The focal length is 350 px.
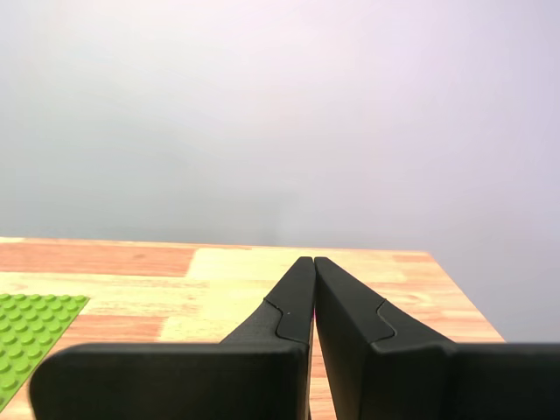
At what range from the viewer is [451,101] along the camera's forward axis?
966 millimetres

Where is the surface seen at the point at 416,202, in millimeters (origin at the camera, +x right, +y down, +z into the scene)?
(406, -23, 1075)

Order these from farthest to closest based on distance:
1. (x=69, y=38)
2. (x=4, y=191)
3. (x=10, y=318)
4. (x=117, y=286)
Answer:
(x=4, y=191), (x=69, y=38), (x=117, y=286), (x=10, y=318)

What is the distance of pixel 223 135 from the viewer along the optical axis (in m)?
0.984

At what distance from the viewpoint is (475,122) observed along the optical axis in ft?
3.241

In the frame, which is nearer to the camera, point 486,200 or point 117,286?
point 117,286

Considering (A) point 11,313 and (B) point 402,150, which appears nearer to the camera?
(A) point 11,313

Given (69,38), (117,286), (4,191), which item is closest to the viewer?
(117,286)

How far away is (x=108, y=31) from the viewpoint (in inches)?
34.58

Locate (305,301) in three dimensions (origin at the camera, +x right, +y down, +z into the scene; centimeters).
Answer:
(0.4, 2.0, 7.4)

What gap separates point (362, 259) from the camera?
51.5cm

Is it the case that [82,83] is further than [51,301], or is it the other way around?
[82,83]

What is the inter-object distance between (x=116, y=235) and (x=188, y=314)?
827 millimetres

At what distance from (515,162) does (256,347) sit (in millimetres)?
1228

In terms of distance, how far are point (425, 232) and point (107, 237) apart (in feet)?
3.340

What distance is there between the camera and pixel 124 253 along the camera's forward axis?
0.492 meters

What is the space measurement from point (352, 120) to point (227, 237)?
1.713ft

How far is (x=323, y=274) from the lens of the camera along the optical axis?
9.1 cm

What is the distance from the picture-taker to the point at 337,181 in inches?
41.18

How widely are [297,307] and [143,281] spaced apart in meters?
0.411

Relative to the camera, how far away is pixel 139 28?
0.879 meters

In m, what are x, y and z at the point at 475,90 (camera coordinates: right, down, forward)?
(0.530, -0.334, 0.956)

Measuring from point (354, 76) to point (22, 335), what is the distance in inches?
35.14
